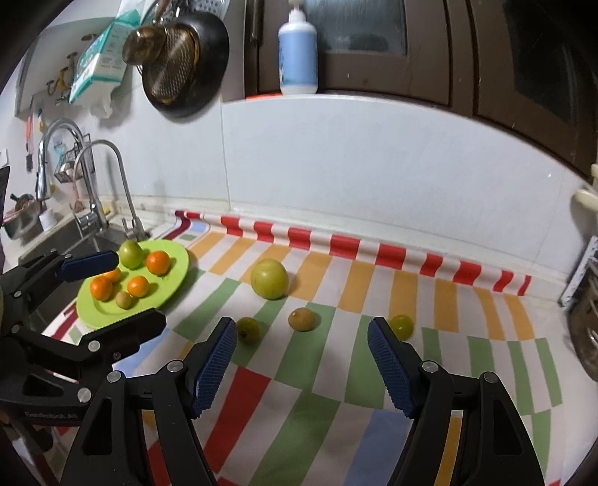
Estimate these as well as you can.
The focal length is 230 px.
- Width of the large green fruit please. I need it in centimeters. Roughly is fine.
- Maybe 5 centimetres.
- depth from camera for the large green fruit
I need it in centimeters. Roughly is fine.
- Roughly 27 centimetres.
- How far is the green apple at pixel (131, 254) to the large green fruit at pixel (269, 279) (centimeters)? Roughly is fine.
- About 25 centimetres, straight-line.
